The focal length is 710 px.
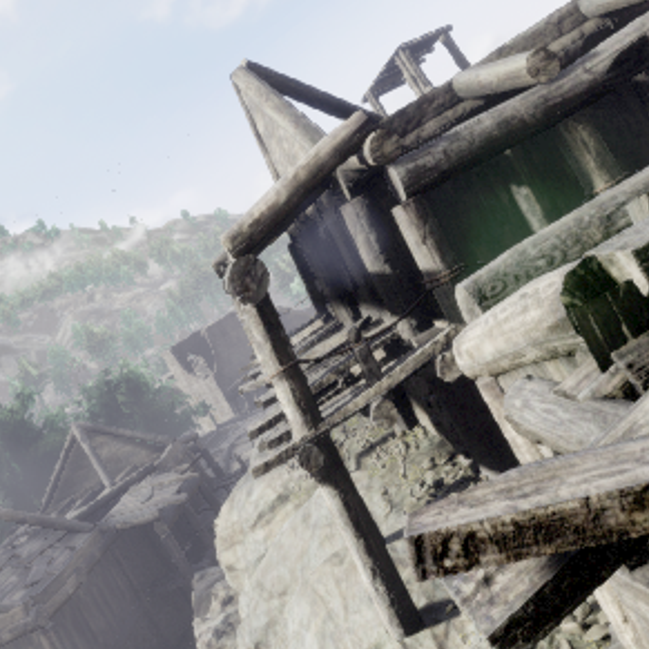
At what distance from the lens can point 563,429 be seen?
3415mm

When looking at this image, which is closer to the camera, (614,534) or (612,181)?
(614,534)

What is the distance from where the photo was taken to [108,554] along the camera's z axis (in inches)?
1018

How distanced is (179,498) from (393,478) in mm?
14410

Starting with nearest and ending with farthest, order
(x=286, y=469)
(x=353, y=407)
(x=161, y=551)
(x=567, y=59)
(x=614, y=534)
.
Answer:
(x=614, y=534) → (x=353, y=407) → (x=567, y=59) → (x=286, y=469) → (x=161, y=551)

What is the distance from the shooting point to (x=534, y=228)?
37.5 feet

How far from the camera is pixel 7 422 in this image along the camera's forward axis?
43.5 meters

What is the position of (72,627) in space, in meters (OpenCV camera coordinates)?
(-8.02, 9.38, 22.53)

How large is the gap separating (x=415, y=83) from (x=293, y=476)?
15612mm

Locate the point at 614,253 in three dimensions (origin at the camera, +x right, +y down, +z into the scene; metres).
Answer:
(1.24, -0.34, 3.40)

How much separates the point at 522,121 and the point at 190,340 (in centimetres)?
6473

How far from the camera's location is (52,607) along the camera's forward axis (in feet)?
72.1

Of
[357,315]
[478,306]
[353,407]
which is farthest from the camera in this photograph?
[357,315]

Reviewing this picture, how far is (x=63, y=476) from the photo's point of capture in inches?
1418

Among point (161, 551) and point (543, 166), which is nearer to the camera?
point (543, 166)

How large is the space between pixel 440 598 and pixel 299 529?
216 inches

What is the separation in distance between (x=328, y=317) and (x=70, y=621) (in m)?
13.3

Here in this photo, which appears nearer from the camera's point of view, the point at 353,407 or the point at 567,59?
the point at 353,407

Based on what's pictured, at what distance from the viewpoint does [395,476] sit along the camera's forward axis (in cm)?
1403

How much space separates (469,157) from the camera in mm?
9078

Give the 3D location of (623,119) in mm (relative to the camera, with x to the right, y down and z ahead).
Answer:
(4437, -3202, 11528)

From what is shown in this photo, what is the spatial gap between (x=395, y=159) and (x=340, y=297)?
22.0 ft

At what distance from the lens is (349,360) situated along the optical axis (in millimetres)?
11603
